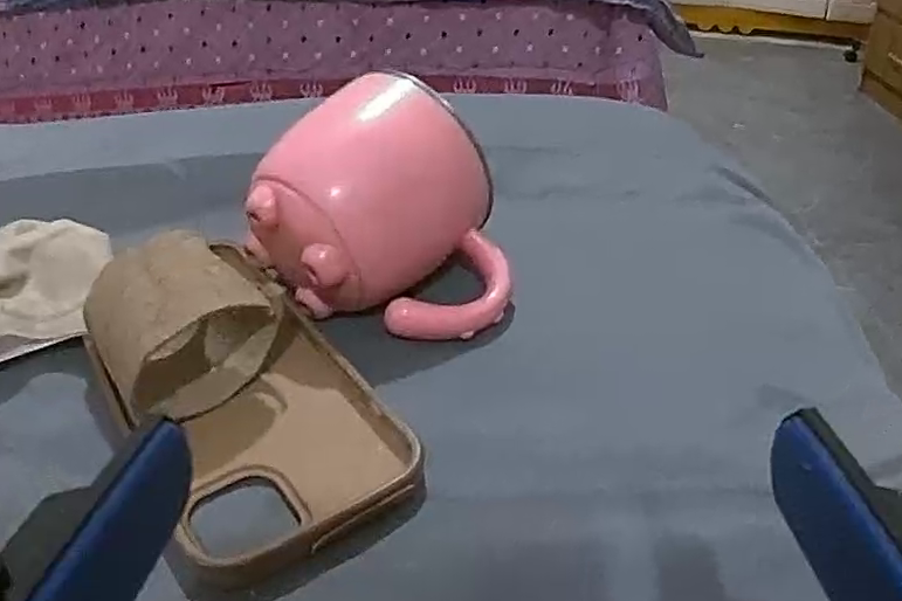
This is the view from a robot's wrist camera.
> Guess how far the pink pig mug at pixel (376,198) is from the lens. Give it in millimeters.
239 millimeters
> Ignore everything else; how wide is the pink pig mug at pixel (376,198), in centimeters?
10.0 centimeters
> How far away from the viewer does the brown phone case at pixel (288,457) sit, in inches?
7.8 inches
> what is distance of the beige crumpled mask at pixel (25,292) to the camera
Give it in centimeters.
23.0 centimeters
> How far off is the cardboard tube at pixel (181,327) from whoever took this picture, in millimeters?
193 millimeters
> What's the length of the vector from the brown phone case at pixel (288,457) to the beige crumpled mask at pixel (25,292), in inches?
4.9 inches
